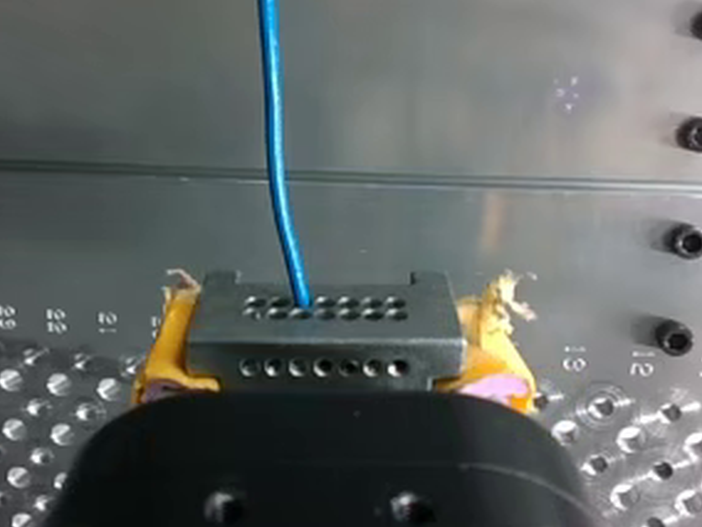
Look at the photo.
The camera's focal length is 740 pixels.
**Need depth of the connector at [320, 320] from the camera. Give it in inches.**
4.8 inches

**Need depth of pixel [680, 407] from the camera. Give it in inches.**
9.3 inches

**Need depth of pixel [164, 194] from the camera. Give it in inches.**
9.9 inches

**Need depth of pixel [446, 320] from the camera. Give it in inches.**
4.9 inches

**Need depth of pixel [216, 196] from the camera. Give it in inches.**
9.8 inches

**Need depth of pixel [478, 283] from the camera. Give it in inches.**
9.4 inches

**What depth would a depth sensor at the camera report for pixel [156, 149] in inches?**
9.8 inches

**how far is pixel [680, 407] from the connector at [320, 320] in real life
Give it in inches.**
6.3 inches

